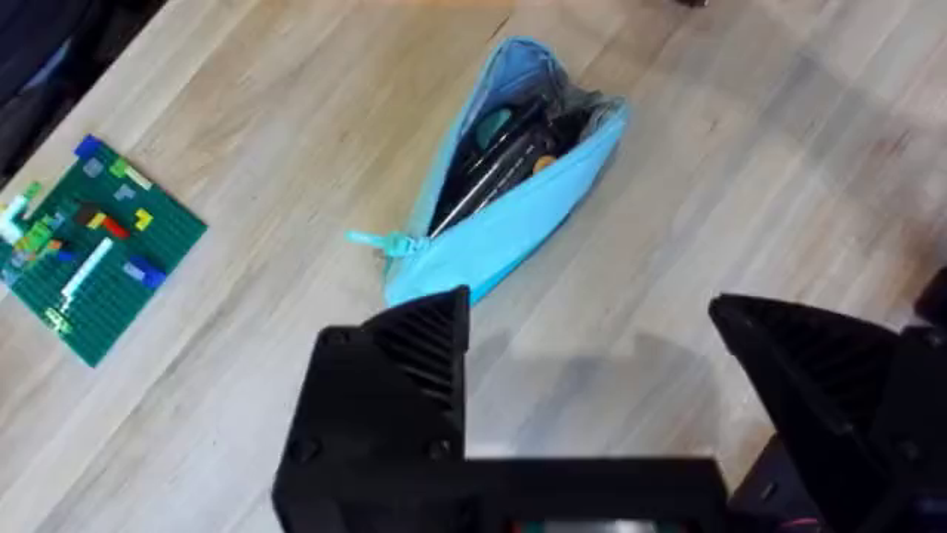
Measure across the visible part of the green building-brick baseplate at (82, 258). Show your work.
Actual size ≈ 16.0 cm
Opposite edges: (37, 315), (147, 179)
Size in the image = √((147 - 37)² + (315 - 179)²) = 175 px
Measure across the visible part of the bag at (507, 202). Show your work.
Actual size ≈ 10.8 cm
Opposite edges: (439, 148), (548, 235)
Size in the image = √((548 - 439)² + (235 - 148)²) = 139 px
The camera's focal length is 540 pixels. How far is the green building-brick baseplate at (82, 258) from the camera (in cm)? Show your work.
Distance = focal length · actual size / size in the image = 540 · 16.0 / 175 = 49.4 cm
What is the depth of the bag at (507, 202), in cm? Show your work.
Distance = focal length · actual size / size in the image = 540 · 10.8 / 139 = 42.0 cm
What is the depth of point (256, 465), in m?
0.446
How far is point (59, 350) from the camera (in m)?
0.495
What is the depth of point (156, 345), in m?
0.482
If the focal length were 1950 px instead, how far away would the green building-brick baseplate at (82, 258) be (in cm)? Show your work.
Distance = focal length · actual size / size in the image = 1950 · 16.0 / 175 = 178.3 cm
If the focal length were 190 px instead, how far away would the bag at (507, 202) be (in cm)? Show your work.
Distance = focal length · actual size / size in the image = 190 · 10.8 / 139 = 14.8 cm
